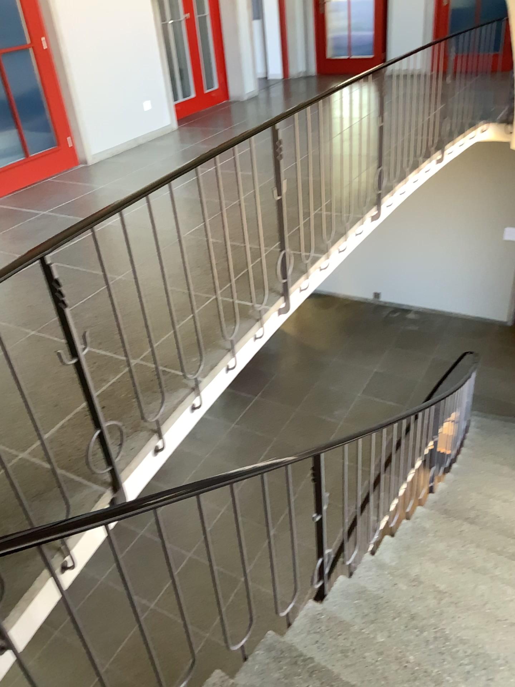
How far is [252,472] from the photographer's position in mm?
1925

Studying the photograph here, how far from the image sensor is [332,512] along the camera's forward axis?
254 centimetres

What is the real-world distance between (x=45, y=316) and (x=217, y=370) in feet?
3.56

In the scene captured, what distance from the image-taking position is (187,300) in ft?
8.49

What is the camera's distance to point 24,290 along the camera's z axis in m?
3.39

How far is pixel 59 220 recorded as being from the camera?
14.6 ft

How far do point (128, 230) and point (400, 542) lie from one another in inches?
106

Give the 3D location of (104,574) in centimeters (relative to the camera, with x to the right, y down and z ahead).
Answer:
(-49, 77, 185)

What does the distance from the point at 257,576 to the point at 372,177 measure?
2806mm

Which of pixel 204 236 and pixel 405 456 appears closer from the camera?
pixel 204 236

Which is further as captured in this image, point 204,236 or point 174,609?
point 204,236

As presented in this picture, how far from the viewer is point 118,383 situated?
2.53 metres

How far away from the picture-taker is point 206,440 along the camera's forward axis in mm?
2666

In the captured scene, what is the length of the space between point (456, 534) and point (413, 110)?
115 inches

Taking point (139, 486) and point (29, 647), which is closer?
point (29, 647)

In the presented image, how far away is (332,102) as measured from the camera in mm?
3289

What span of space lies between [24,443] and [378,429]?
5.27 ft

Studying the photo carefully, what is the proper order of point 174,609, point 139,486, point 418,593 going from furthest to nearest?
point 418,593, point 139,486, point 174,609

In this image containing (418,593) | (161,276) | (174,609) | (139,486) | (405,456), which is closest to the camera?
(174,609)

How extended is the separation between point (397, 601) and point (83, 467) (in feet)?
5.27

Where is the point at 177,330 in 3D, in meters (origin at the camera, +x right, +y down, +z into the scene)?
(-0.40, -0.03, 2.86)

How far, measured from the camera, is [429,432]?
3.90 m

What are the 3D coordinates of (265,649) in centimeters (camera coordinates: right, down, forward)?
(3, 117, 214)
